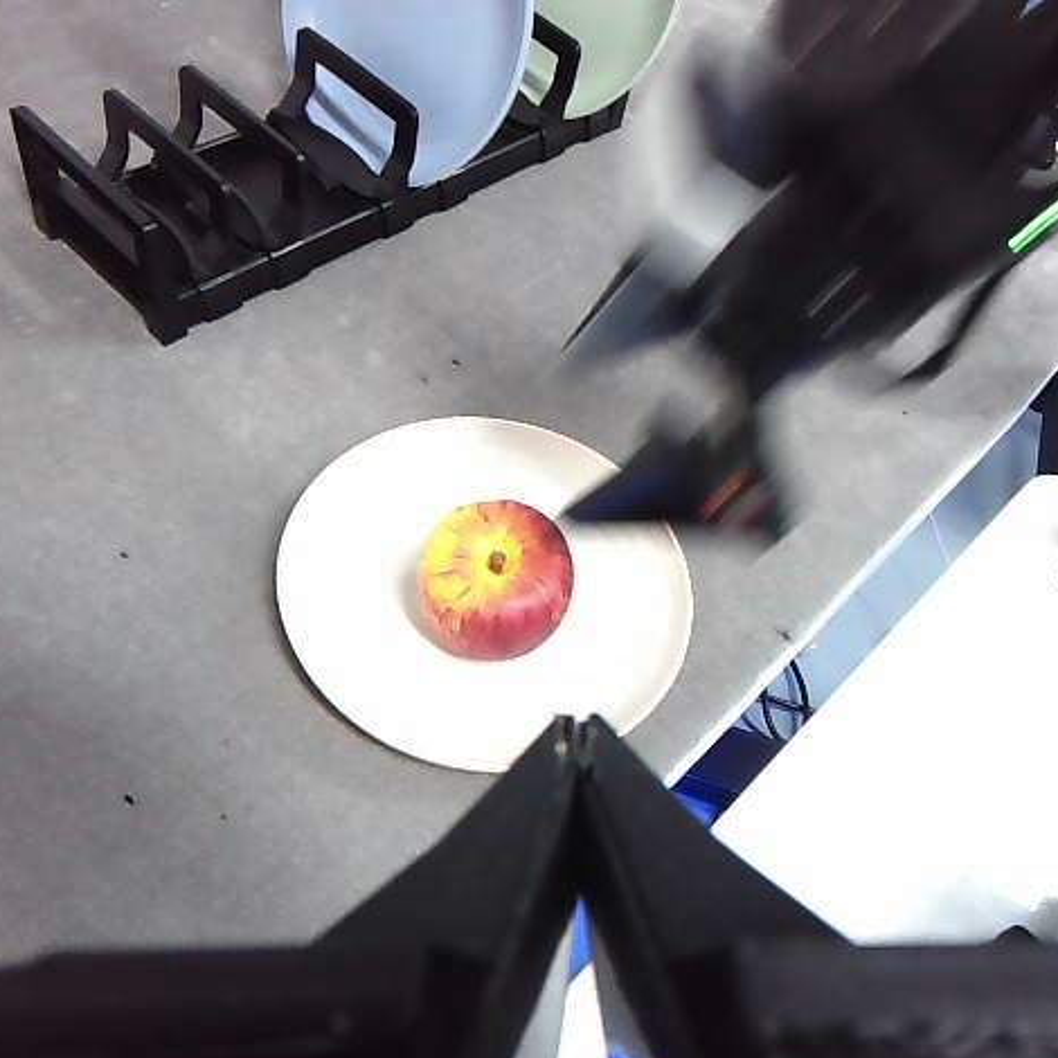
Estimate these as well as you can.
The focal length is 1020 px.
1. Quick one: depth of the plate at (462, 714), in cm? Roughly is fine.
~46 cm
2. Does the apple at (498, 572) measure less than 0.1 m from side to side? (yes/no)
Yes
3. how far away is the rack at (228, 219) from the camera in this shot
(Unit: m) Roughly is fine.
~0.56 m
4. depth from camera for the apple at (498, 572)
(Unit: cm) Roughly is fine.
~46 cm
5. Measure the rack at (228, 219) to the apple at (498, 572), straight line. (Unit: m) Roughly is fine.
~0.27 m
